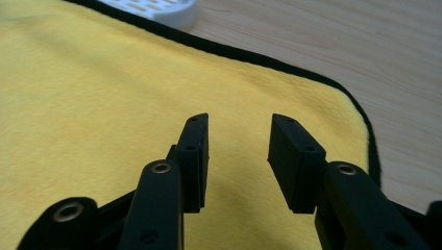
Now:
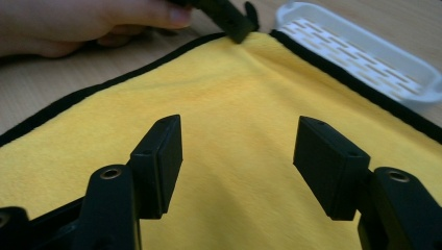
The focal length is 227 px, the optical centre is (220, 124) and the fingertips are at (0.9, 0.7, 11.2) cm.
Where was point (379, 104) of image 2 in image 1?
[135, 24]
